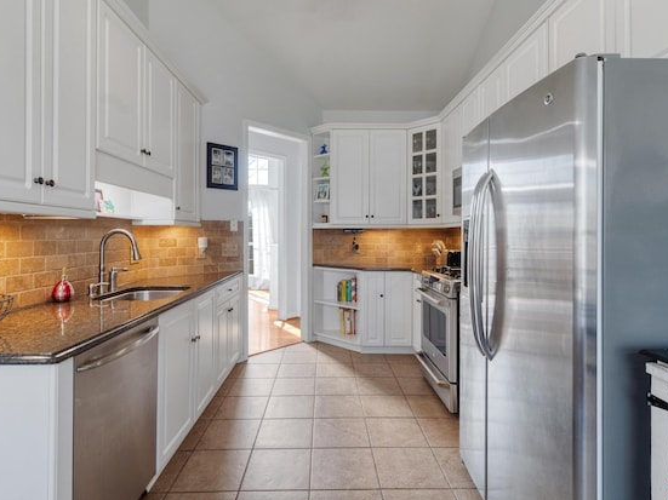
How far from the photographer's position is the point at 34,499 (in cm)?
104

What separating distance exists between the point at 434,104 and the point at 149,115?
3310mm

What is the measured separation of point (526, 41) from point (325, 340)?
3357 millimetres

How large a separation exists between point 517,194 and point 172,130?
2334mm

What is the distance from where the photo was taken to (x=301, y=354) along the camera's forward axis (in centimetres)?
378

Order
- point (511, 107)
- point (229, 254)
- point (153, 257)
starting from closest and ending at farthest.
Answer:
point (511, 107) < point (153, 257) < point (229, 254)

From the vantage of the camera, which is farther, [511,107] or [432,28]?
[432,28]

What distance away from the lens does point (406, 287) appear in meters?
3.78

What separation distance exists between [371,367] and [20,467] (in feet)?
9.04

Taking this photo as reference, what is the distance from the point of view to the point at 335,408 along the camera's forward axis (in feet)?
8.50

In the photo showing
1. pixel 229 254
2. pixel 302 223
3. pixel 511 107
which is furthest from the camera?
pixel 302 223

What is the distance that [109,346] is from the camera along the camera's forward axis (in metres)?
1.30

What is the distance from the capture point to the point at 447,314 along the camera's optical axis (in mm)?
2604

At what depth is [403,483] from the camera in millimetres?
1813

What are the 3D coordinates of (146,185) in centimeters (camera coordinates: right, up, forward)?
(-116, 40, 222)

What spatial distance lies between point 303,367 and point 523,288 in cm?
254

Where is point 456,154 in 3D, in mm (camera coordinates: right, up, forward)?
(1116, 873, 3270)

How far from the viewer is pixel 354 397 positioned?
2772 mm

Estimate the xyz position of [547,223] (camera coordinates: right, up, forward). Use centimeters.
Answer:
(67, 8, 112)

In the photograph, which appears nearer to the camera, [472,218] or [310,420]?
[472,218]

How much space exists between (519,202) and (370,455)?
160 centimetres

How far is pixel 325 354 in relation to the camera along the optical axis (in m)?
3.81

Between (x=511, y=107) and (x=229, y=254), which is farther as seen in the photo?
(x=229, y=254)
